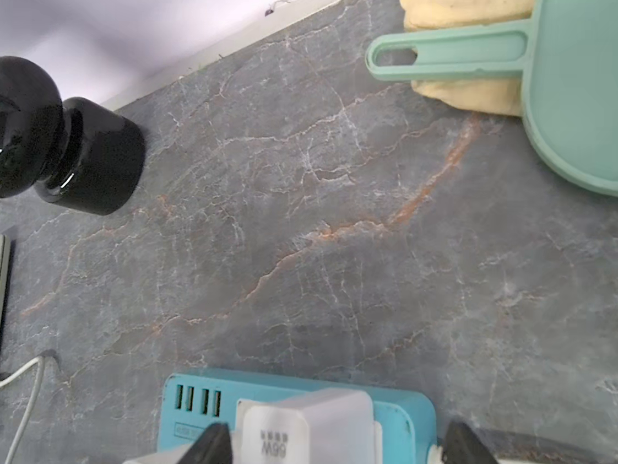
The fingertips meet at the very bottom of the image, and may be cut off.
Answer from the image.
left or right from the fingertips to the blue power strip at x=200, y=398: left
approach-axis distance from the fingertips to the blue power strip at x=200, y=398: 3.4 inches
